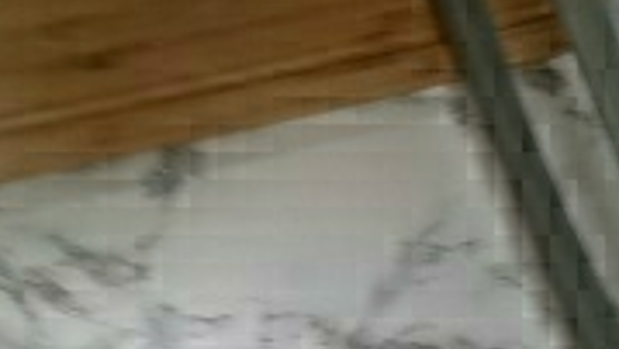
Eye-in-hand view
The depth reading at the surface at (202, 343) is 41.7 cm.
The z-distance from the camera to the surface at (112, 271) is 41.4 cm.
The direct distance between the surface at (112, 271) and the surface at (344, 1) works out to 13.9 cm.
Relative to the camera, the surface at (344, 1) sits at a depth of 42.3 cm.
